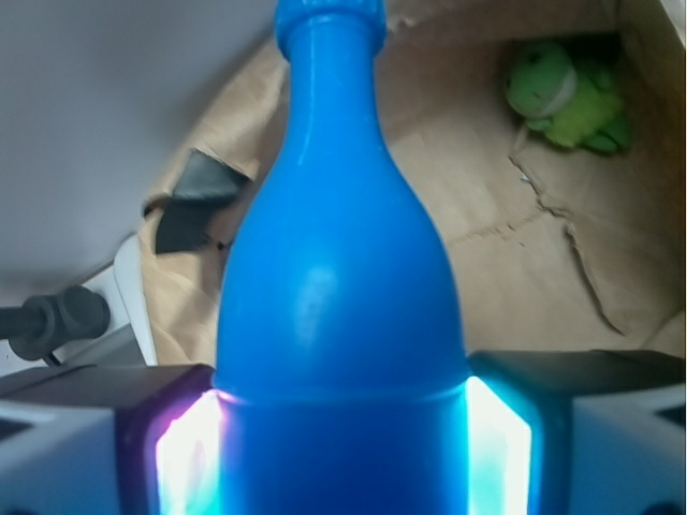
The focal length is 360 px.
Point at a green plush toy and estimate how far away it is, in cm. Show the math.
Location: (569, 99)
Edge pixels: (553, 142), (591, 60)
Apparent size = √((591 − 553)² + (142 − 60)²) = 90 px
Physical size ≈ 4.2 cm
Depth = focal length × physical size ÷ apparent size = 360 × 4.2 ÷ 90 = 16.8 cm
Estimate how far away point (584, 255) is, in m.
0.193
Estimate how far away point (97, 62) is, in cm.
13.8
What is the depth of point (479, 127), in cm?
20.8
